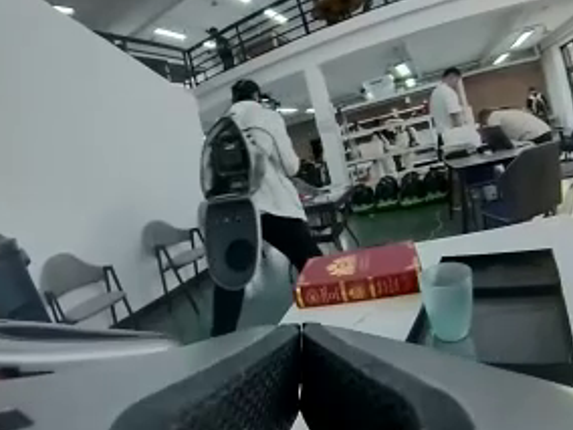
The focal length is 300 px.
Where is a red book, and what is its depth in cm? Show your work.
Pixel: (380, 273)
Opposite edges: (297, 284), (419, 266)
Size in pixels = √((419 - 297)² + (284 - 266)²) = 123 px
Actual size ≈ 25.4 cm
Distance from the camera = focal length × actual size / size in pixels = 300 × 25.4 / 123 = 62.0 cm
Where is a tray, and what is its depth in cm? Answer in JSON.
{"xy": [519, 311], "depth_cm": 38.6}
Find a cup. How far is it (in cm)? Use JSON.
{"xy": [446, 283], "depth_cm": 40.5}
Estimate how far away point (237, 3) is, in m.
5.11
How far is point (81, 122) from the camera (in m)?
2.18
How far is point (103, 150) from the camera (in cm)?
234.0
